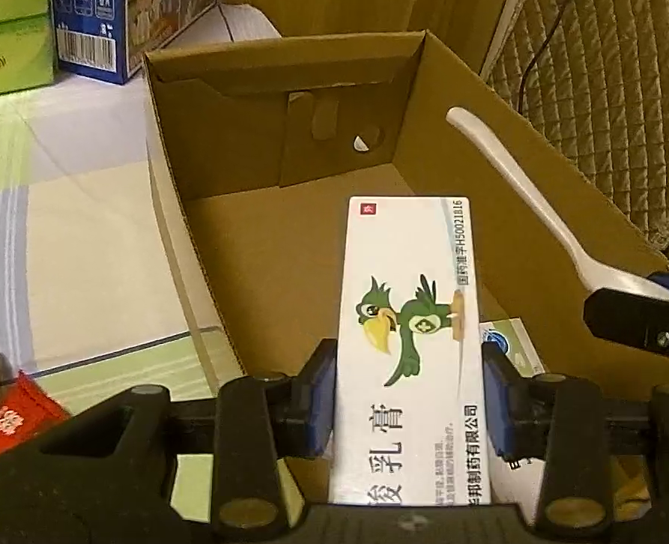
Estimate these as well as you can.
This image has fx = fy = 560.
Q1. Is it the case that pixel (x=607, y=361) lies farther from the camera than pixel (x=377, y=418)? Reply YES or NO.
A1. YES.

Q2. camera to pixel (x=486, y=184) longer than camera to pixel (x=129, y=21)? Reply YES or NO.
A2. NO.

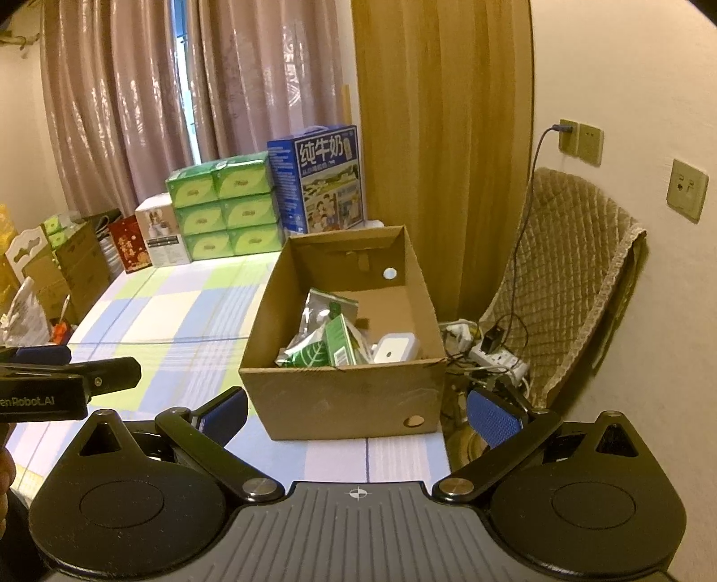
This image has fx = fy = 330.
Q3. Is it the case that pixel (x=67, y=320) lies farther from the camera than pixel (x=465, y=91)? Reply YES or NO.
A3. YES.

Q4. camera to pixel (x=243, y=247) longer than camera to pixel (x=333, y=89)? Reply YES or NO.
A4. NO.

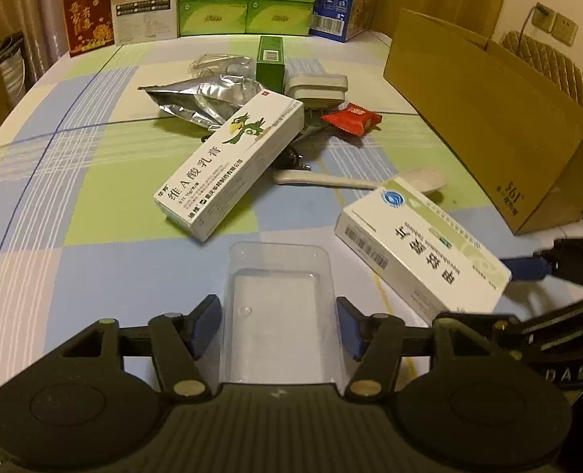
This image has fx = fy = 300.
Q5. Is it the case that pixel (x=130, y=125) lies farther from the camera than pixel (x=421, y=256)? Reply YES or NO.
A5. YES.

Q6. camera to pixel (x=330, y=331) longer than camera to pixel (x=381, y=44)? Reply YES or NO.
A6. NO.

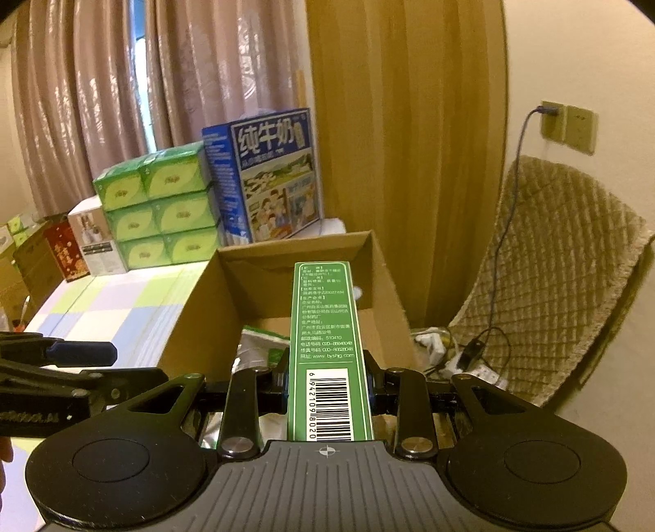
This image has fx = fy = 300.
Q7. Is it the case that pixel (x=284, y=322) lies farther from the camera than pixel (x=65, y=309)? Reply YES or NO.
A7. NO.

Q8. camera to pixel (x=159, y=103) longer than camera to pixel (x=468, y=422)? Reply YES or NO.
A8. YES.

